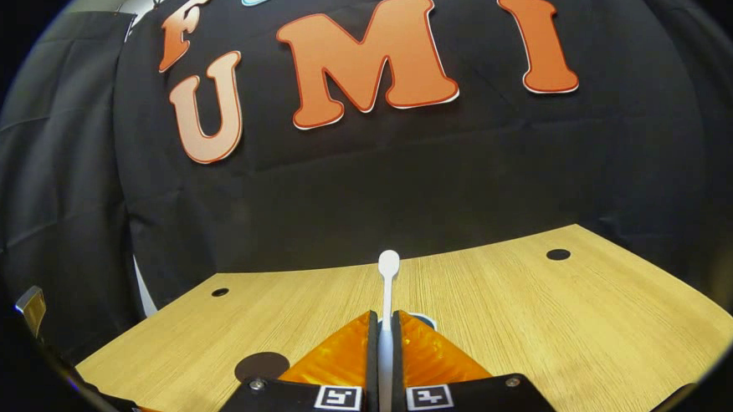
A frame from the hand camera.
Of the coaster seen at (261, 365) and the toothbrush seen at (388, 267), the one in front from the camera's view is the toothbrush.
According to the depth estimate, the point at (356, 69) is 47.3 cm from the camera.
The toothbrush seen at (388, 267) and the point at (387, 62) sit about 46.6 cm from each other.
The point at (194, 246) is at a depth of 66.8 cm.
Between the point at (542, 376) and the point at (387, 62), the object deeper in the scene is the point at (387, 62).
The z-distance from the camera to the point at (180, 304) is 54.6 cm.
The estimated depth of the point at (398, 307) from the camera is 43.8 cm.
